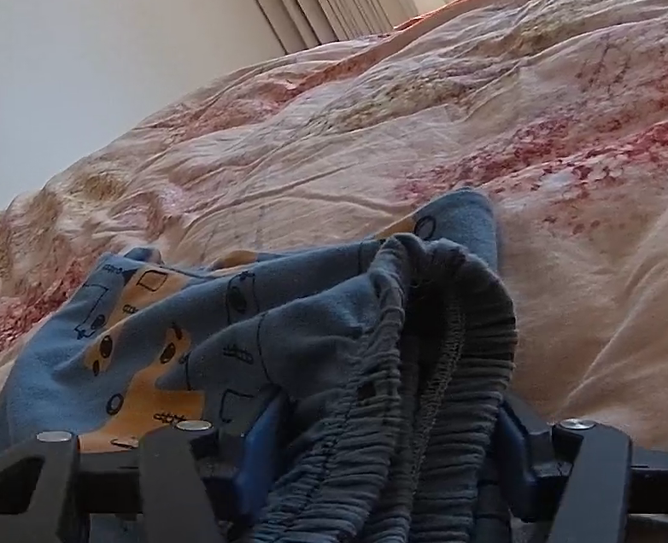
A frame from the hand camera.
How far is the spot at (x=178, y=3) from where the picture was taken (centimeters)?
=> 240 centimeters
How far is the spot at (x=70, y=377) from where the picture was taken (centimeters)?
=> 21 centimeters
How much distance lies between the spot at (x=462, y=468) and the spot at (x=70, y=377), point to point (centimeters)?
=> 16 centimeters
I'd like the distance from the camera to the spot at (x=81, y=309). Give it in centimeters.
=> 26 centimeters
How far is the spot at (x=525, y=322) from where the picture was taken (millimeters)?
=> 166 millimeters
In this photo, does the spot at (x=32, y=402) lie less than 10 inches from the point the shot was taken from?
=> Yes
